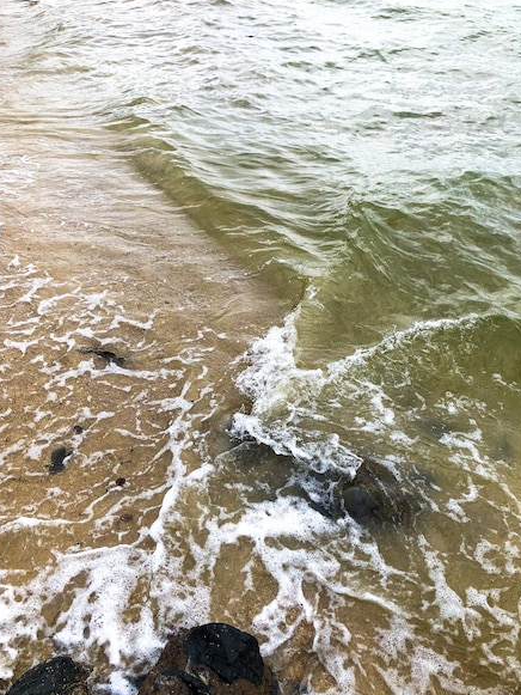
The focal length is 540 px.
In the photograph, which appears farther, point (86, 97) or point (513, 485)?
point (86, 97)

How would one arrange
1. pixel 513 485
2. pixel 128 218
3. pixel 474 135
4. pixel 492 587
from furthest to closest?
pixel 474 135
pixel 128 218
pixel 513 485
pixel 492 587

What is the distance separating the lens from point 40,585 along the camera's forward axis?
12.8ft

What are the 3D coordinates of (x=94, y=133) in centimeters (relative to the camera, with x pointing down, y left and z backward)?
(-453, 351, -1136)

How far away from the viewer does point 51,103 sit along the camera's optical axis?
12633 millimetres

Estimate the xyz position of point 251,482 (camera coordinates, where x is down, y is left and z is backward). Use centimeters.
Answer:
(120, 8, -478)

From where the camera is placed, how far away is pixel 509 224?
29.1ft

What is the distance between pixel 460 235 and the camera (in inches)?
338

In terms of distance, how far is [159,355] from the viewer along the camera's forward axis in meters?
6.03

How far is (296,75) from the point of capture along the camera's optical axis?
571 inches

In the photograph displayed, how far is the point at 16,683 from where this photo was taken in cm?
317

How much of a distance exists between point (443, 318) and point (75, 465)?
480 centimetres

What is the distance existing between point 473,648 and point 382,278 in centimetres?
497

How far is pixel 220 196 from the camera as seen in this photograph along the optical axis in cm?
930

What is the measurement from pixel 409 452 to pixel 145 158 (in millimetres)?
7961

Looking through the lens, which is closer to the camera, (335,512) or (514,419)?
(335,512)

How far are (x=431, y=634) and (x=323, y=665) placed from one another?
0.85 meters

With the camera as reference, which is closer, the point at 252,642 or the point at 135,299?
the point at 252,642

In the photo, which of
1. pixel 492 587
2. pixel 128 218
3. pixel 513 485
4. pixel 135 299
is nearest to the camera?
pixel 492 587

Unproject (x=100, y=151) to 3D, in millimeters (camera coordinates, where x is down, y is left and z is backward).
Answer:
(-3895, 3173, -10646)

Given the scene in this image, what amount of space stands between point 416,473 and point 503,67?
550 inches

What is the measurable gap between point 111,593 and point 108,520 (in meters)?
0.62

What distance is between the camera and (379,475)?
4.86 m
